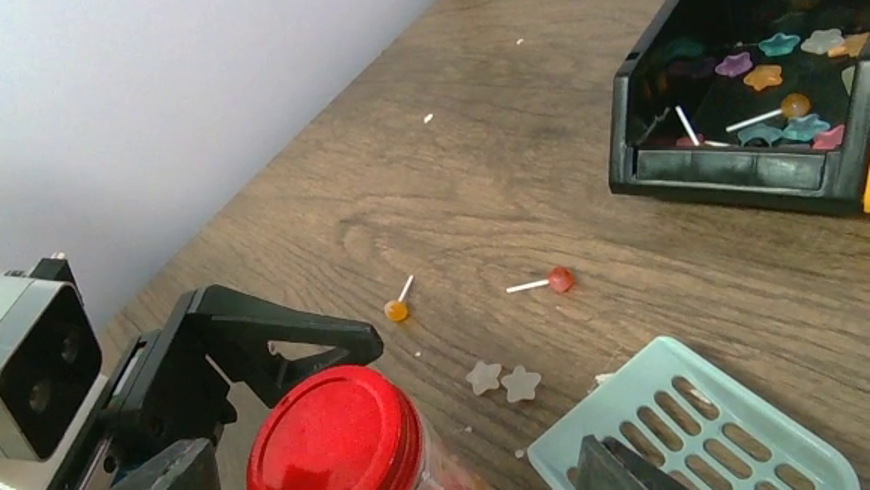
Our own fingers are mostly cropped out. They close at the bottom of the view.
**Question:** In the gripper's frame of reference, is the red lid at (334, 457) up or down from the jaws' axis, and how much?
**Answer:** 7.0 centimeters down

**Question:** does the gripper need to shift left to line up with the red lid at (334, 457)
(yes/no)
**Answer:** Yes

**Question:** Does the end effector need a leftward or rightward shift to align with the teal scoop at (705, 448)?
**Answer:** Right

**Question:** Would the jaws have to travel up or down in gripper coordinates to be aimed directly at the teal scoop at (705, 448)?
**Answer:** Down

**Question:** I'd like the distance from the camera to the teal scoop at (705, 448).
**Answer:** 25.5 centimeters

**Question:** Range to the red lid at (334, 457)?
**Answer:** 19.6 centimeters

